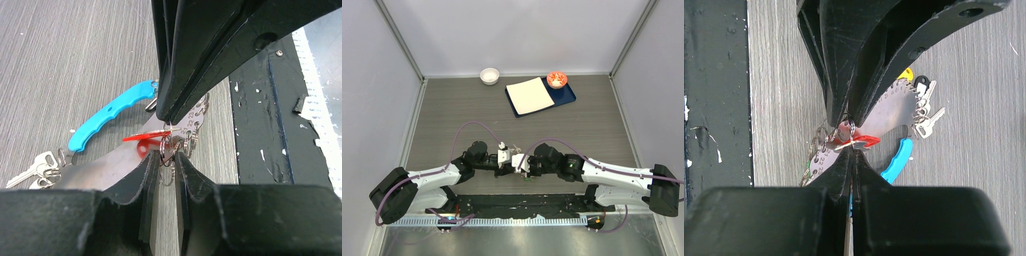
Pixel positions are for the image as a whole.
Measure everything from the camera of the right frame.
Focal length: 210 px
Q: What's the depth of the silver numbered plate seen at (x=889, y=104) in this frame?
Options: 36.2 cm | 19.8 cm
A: 19.8 cm
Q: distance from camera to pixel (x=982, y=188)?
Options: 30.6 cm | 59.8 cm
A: 30.6 cm
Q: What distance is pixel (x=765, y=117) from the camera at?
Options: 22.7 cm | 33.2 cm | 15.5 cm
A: 22.7 cm
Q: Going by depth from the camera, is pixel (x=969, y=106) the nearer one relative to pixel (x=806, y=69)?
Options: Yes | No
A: No
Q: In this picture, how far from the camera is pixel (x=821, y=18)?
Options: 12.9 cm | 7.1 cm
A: 7.1 cm
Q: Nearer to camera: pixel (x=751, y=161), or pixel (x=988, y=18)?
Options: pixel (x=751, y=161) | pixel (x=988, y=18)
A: pixel (x=751, y=161)
